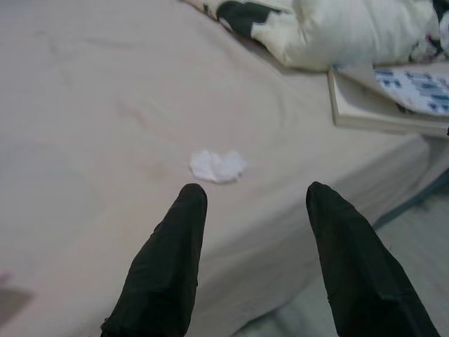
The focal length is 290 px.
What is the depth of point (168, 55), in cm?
55.4
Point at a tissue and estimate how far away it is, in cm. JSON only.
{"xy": [218, 164], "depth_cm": 37.1}
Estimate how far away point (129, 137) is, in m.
0.405
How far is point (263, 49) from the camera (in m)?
0.556
